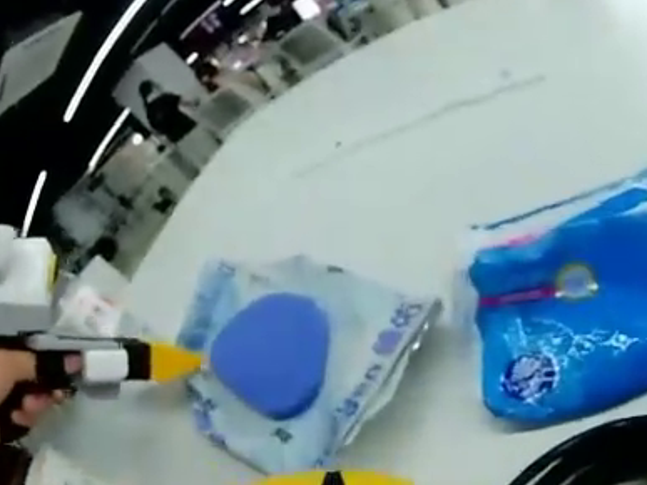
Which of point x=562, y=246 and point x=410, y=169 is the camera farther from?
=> point x=410, y=169
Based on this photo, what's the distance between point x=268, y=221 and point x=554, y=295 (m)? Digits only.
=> 0.293
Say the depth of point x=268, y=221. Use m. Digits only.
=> 0.367
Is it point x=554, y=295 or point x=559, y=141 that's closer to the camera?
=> point x=554, y=295
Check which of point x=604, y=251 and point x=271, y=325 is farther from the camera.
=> point x=271, y=325
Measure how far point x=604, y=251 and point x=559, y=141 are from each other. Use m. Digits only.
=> 0.116
